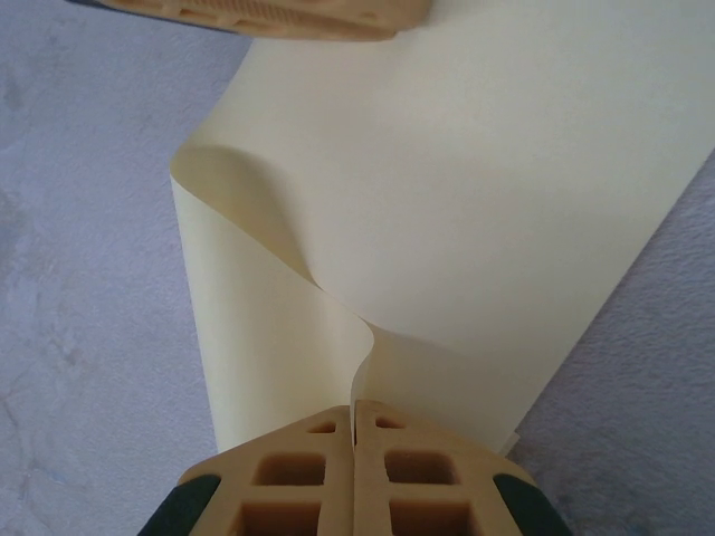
**Question:** Judging by depth only, is the surface at (91,85) nearer to the viewer than the surface at (600,443)? (yes/no)
**Answer:** no

**Question:** Between the surface at (123,247) and the surface at (625,44), which is further from where the shot was taken? Use a full sentence.
**Answer:** In terms of distance to the camera, between the surface at (625,44) and the surface at (123,247) the larger belongs to the surface at (123,247).

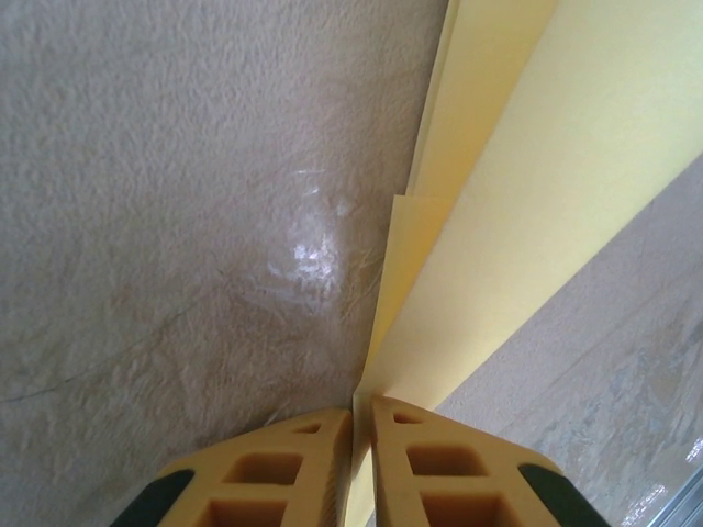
**Question:** Judging by depth only, is the surface at (445,301) nearer to the viewer than the surface at (624,482)? (yes/no)
**Answer:** yes

**Question:** Between the surface at (248,269) and the surface at (611,135), which is further from where the shot was taken? Use a full sentence.
**Answer:** In terms of distance to the camera, between the surface at (611,135) and the surface at (248,269) the larger belongs to the surface at (611,135).

